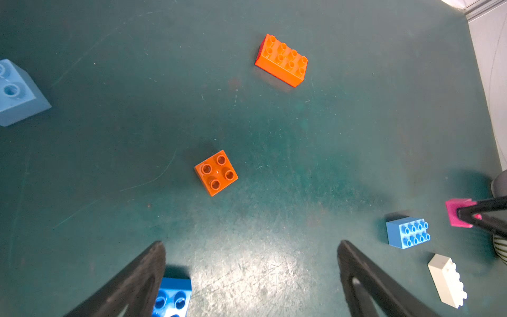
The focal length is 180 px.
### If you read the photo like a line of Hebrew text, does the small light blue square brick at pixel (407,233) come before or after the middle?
Before.

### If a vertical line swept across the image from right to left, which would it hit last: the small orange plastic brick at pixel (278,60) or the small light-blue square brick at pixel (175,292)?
The small light-blue square brick.

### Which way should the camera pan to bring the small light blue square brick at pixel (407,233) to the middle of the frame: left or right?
Right.

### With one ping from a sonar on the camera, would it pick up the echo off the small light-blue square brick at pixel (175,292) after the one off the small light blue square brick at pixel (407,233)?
No.

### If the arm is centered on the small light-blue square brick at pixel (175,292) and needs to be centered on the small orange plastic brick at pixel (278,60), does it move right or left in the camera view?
Right.

